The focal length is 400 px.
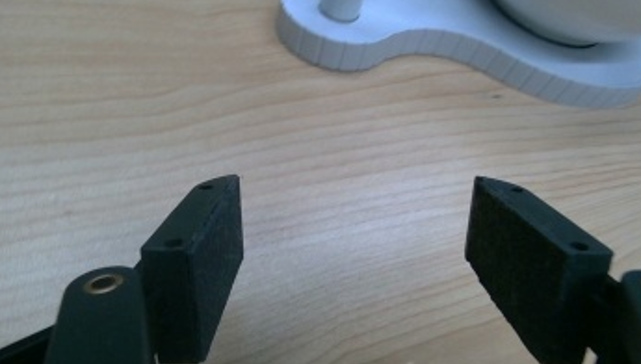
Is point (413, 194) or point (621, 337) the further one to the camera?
point (413, 194)

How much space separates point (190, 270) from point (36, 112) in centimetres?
11.8

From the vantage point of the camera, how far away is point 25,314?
0.354 feet

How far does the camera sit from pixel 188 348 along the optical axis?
7.0 cm

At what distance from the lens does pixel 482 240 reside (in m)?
0.094

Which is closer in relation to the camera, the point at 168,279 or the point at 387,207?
the point at 168,279

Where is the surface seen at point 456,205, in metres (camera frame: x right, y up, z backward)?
(0.055, -0.009, -0.163)

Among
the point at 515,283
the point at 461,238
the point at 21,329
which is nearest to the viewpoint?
the point at 515,283

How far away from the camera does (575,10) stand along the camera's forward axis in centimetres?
18.8

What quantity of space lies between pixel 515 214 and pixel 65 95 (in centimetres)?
15.7

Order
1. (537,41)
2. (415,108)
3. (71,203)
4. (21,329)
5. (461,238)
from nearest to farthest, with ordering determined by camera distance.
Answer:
(21,329) → (71,203) → (461,238) → (415,108) → (537,41)

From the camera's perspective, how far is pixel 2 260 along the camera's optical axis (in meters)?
0.114

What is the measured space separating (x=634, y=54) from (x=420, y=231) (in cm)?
19.6

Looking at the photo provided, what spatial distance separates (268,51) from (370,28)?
50 millimetres

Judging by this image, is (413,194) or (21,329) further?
(413,194)

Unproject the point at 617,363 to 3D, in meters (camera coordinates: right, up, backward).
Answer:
(0.046, -0.028, -0.062)

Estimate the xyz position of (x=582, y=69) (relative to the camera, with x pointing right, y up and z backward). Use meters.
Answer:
(0.141, 0.061, -0.216)

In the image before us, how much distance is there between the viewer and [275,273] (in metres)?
0.130

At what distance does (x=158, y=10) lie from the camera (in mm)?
189

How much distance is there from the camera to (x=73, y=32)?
0.556 ft

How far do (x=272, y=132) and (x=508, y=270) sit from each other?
0.105 meters

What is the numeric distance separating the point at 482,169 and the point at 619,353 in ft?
0.401

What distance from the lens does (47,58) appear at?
0.158 metres
